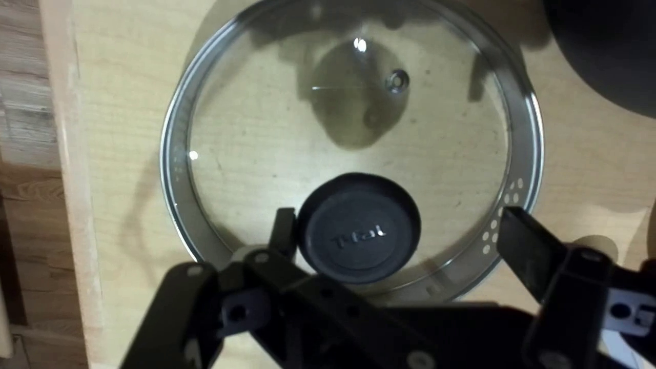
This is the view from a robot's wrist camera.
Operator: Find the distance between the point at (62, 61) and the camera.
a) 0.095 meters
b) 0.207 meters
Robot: b)
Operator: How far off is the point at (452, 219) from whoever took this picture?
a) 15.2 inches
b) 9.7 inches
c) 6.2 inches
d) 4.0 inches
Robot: b)
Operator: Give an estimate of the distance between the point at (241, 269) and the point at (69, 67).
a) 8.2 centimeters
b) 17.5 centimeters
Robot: b)
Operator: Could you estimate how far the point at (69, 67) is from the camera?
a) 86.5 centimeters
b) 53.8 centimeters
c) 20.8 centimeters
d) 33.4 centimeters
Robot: c)
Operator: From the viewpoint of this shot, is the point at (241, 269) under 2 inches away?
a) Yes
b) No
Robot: b)
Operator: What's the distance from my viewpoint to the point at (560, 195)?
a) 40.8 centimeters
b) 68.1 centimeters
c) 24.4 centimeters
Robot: c)
